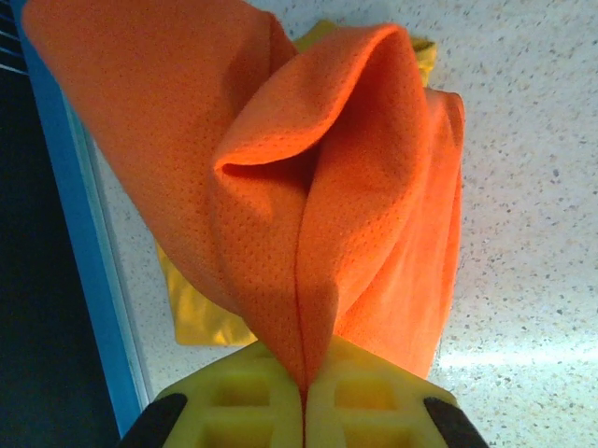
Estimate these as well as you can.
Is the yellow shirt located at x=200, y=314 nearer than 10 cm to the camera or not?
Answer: no
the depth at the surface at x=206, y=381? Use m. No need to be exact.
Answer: 0.07 m from the camera.
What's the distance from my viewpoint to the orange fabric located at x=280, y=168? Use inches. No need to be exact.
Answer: Approximately 3 in.
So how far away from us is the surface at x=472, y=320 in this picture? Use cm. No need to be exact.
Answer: Looks like 29 cm.
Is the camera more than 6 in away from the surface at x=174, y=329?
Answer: yes
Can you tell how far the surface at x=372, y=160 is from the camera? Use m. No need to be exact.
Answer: 0.07 m.
